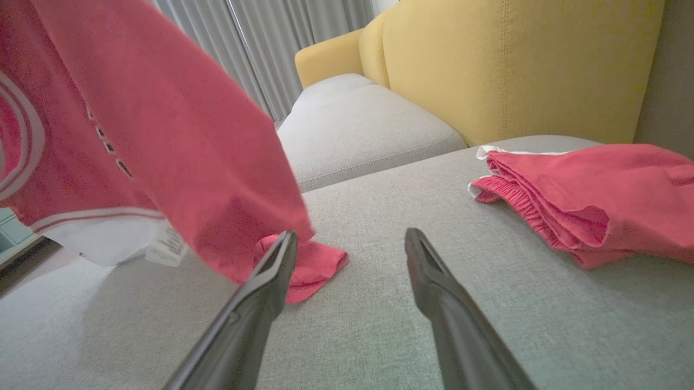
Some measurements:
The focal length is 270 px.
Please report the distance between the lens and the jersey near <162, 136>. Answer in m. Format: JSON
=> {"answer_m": 0.190}
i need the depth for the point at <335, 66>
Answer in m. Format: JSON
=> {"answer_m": 2.506}
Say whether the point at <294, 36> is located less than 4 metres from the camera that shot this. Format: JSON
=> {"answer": true}
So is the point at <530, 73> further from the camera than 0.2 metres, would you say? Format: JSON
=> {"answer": true}
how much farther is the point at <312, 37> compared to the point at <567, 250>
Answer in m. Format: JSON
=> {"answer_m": 2.897}
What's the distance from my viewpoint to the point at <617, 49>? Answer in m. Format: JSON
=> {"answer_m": 0.425}
